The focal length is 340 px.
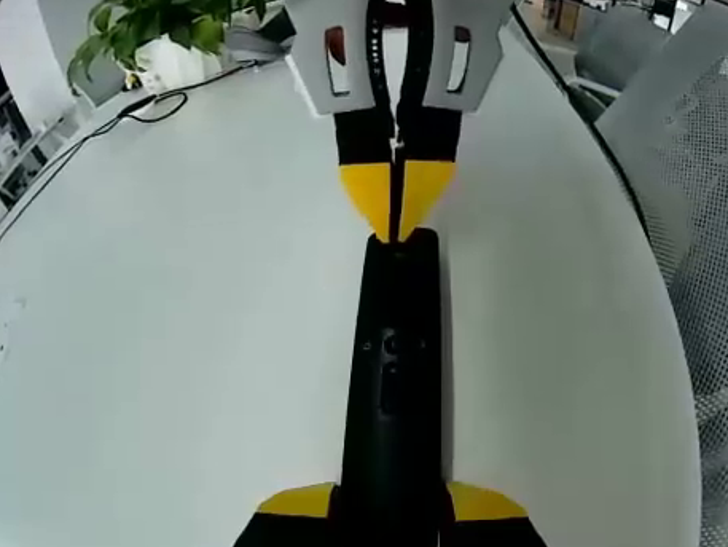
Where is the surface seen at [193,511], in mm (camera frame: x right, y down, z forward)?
(-87, 109, 117)

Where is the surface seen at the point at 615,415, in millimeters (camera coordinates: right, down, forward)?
(119, 64, 116)

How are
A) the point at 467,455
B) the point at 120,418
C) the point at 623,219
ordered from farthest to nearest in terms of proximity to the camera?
the point at 623,219 → the point at 120,418 → the point at 467,455

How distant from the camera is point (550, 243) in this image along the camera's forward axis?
18.1 centimetres

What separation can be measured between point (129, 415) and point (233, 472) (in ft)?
0.268

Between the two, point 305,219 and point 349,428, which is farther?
point 305,219

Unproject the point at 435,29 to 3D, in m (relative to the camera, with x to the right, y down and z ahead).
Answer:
(0.026, -0.103, 0.112)

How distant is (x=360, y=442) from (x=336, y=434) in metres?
0.014

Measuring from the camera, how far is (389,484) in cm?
11.3

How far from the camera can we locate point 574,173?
8.66 inches

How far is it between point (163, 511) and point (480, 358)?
18.1 centimetres

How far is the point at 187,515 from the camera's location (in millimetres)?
116

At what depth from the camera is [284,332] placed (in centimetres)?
16.9

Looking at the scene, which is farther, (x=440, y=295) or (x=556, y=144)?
(x=556, y=144)

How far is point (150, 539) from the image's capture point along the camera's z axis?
0.107 meters

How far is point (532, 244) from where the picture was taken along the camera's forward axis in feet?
0.596

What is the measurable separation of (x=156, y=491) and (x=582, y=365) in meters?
0.228

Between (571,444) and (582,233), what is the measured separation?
133 mm

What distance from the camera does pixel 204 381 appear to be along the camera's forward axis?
0.518 feet

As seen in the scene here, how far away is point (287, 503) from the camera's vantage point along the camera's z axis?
0.265 ft

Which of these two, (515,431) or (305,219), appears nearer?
(515,431)

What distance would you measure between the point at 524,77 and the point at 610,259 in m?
0.307

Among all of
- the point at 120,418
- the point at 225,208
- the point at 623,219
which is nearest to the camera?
the point at 120,418
